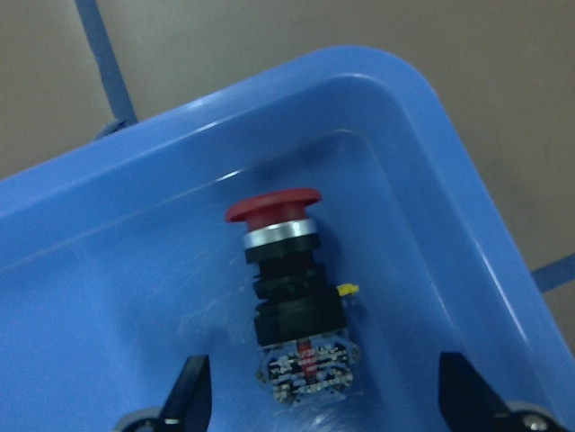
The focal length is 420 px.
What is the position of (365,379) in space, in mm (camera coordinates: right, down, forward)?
(30, 66, 168)

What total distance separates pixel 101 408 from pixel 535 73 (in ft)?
0.76

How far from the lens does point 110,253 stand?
0.584 feet

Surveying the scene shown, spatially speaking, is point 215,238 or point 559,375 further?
point 215,238

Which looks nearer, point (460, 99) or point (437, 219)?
point (437, 219)

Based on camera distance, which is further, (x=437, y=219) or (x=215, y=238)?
(x=215, y=238)

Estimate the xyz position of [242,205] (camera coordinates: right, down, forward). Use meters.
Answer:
(-0.019, -0.004, 0.159)

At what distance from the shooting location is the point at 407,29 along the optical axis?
0.18 m

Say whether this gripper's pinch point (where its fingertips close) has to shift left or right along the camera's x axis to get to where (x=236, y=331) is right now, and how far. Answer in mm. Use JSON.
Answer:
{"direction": "left", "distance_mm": 35}

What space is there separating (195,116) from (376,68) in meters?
0.07

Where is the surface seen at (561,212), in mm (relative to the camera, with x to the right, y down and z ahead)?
(112, -1, 172)

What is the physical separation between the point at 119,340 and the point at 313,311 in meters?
0.08

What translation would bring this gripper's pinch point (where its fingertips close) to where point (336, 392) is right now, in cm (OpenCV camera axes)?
(0.6, 1.0, 0.1)

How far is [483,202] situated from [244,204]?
0.283 ft

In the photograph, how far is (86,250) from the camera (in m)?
0.18

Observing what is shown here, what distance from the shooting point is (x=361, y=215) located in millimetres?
177

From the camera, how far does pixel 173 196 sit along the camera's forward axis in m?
0.18

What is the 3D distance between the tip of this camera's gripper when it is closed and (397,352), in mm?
33

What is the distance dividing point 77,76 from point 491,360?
8.51 inches

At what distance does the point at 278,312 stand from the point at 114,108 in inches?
4.75

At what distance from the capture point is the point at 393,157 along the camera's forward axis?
17.0cm

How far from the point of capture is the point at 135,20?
0.631 ft

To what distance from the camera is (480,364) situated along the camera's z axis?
166 mm

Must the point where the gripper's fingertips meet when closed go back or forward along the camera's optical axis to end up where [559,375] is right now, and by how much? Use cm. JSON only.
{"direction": "back", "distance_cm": 2.3}

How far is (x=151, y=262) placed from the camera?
0.583 ft
